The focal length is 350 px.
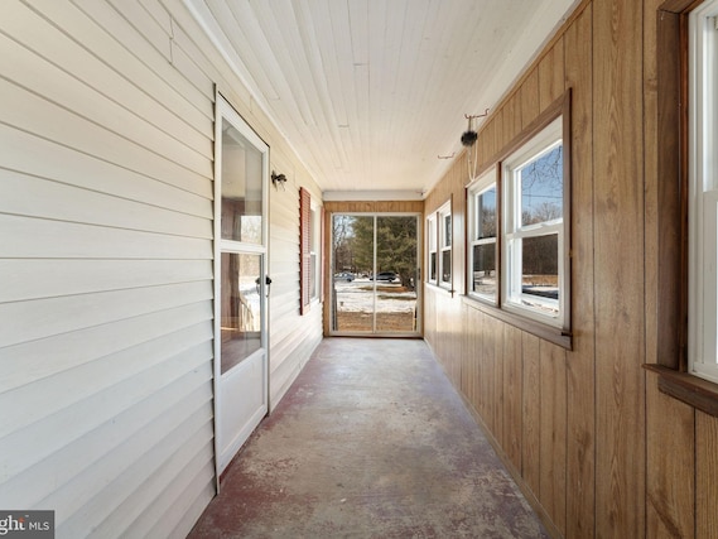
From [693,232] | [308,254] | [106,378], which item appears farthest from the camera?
[308,254]

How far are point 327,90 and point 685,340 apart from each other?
100 inches

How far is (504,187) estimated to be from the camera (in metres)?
2.37

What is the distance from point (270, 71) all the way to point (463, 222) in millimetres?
2209

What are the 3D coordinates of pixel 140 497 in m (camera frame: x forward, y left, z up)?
(1.42, 0.87, -0.91)

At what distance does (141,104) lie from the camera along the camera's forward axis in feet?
4.65

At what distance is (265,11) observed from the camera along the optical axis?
179 centimetres

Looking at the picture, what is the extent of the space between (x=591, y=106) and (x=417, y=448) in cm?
233

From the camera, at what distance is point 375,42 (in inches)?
79.3

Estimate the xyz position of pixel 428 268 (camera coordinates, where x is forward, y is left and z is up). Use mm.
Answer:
(5866, -1197, 22)

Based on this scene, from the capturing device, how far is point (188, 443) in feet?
5.80

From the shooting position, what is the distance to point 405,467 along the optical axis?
7.47 feet

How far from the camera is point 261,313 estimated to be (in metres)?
2.93

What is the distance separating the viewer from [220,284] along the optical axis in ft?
6.81

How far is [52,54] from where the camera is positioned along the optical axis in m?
1.04

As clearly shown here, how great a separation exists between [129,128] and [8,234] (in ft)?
2.02

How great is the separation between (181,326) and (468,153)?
2771 mm

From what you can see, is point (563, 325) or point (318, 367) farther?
point (318, 367)

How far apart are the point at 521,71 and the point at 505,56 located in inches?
8.0

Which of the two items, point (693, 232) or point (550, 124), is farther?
point (550, 124)

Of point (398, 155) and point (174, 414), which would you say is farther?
point (398, 155)

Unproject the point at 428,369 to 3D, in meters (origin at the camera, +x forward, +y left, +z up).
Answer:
(4.42, -0.90, -1.28)

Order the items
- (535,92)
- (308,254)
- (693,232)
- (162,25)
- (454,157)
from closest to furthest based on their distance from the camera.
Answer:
1. (693,232)
2. (162,25)
3. (535,92)
4. (454,157)
5. (308,254)
